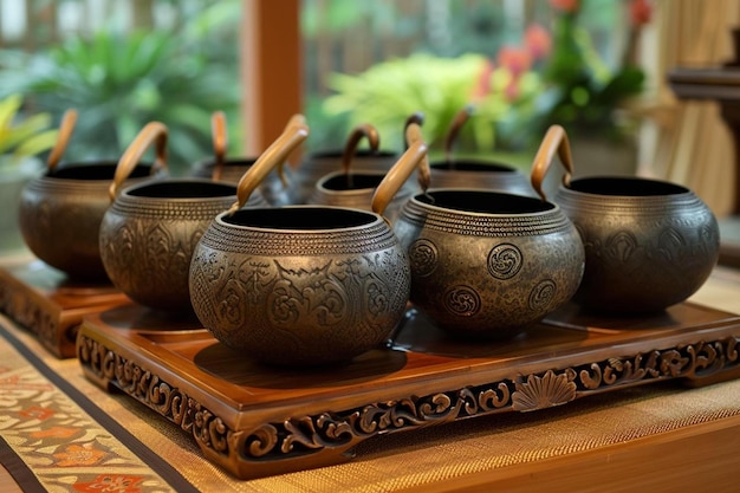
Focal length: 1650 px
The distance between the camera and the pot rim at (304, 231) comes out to 96.1 centimeters.
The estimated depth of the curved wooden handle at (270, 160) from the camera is 100.9 centimeters.
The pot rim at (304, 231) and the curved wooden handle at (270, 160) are 6.9 centimeters apart.
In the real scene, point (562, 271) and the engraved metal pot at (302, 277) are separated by 17.9 centimeters, point to point.
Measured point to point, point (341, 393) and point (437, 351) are 10.1 centimeters apart.
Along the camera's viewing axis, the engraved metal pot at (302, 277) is 95.0 centimeters out.
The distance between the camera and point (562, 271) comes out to 103.1 centimeters.
